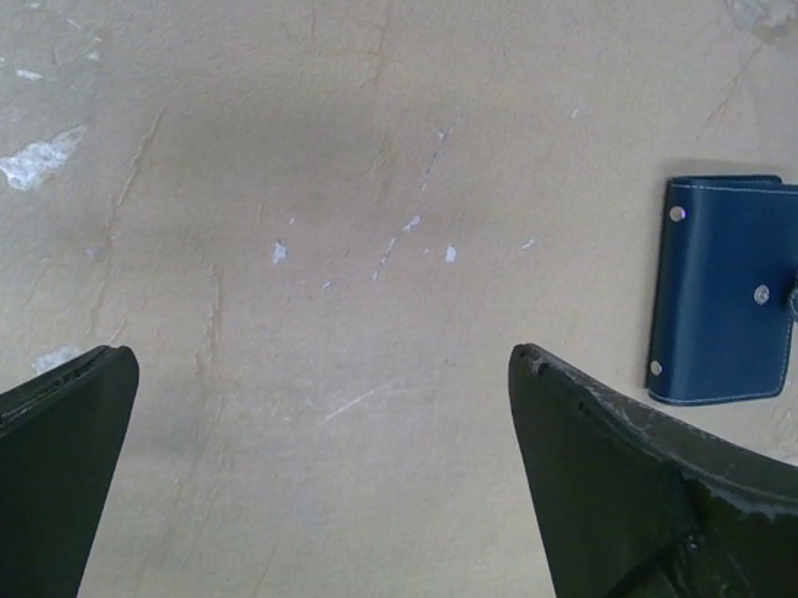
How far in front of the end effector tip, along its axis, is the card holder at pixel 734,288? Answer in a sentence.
The fingertips would draw level with the card holder at pixel 734,288 after a forward move of 10.0cm.
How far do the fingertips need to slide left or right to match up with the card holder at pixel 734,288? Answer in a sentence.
The left-right offset of the card holder at pixel 734,288 with respect to the end effector is 18.4cm to the right.
